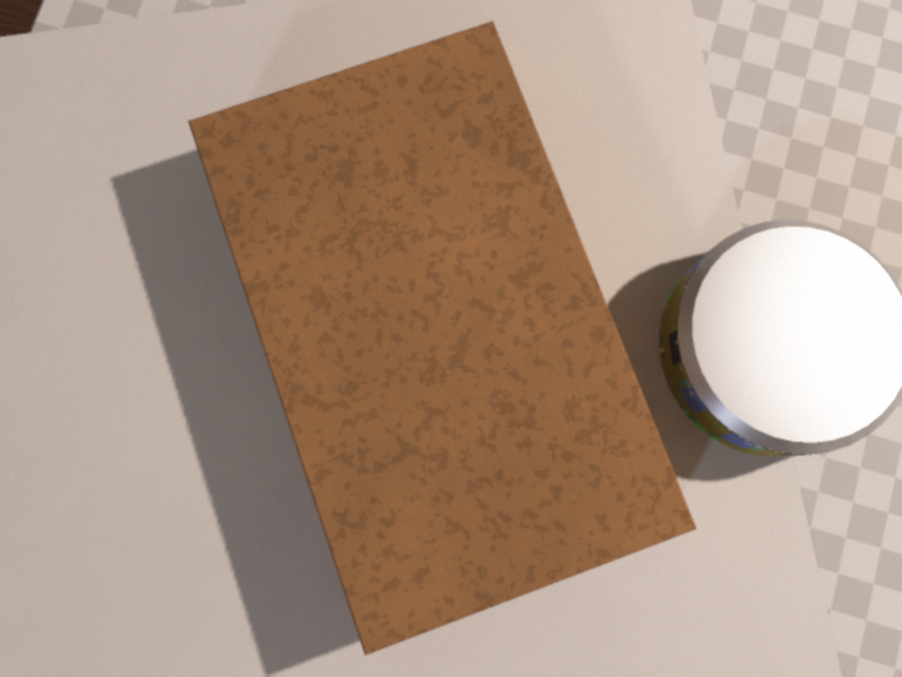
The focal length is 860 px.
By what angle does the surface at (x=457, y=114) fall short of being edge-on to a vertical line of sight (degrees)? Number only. 90
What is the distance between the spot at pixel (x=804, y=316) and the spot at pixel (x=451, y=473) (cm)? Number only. 13.6
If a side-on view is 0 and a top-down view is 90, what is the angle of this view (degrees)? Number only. 80
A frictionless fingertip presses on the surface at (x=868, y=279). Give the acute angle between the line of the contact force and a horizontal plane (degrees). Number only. 90
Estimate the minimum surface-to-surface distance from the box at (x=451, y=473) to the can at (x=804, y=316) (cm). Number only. 2.0
